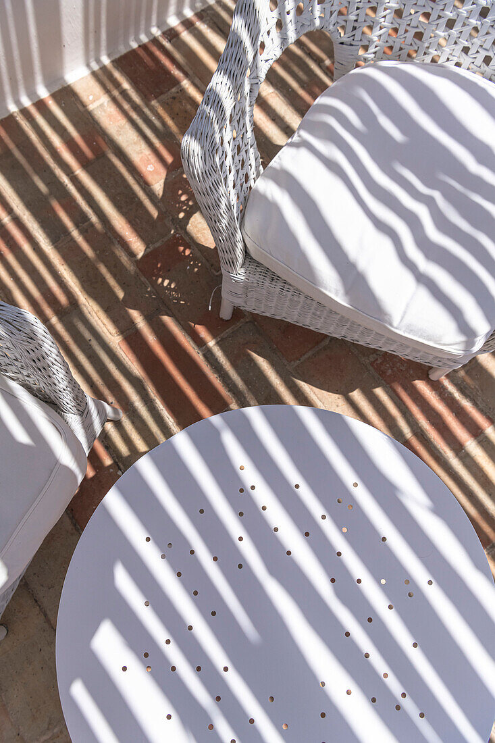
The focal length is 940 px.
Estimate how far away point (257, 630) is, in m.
1.43
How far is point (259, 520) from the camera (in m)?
1.47
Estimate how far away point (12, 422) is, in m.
1.49
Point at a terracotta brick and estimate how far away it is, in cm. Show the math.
Position in the image: (433, 402)
Edges: (379, 358), (473, 438)
Span in pixels = sqrt((473 - 379)^2 + (438 - 358)^2) = 123 px
Physical span: about 25.0 cm
Distance from the camera = focal length * physical span / span in pixels = 940 * 25.0 / 123 = 191.1 cm
